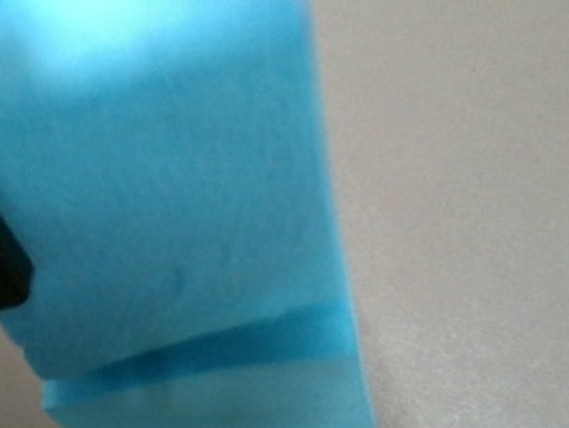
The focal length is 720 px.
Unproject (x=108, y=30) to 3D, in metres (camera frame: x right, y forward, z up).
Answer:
(-0.022, 0.088, 0.022)

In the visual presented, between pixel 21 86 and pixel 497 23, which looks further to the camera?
pixel 497 23

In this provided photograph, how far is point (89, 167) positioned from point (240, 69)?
2.4 cm

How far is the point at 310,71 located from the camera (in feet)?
0.30

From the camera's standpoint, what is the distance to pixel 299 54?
88mm

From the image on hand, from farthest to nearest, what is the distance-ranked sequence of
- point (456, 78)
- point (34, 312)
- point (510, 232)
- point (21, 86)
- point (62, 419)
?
point (456, 78) > point (510, 232) > point (62, 419) > point (34, 312) > point (21, 86)

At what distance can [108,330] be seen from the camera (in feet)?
0.39

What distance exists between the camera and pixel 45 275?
0.348ft

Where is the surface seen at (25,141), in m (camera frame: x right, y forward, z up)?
(-0.033, 0.088, 0.009)

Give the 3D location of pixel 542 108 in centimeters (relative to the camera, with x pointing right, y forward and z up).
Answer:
(7.7, 23.6, 3.1)

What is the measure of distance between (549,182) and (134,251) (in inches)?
5.83

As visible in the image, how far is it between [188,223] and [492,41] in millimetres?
185

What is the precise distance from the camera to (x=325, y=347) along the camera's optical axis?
0.13 metres

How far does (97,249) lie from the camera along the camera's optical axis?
4.12 inches

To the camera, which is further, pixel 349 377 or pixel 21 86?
pixel 349 377

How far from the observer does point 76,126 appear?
8.8 centimetres

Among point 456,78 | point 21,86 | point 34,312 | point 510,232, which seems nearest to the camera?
point 21,86

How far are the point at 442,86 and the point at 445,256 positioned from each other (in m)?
0.07

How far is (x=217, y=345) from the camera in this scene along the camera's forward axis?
0.13 meters

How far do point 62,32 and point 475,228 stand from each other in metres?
0.15

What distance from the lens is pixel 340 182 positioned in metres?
0.23

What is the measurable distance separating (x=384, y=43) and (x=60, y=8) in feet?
0.63

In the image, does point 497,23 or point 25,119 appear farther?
point 497,23
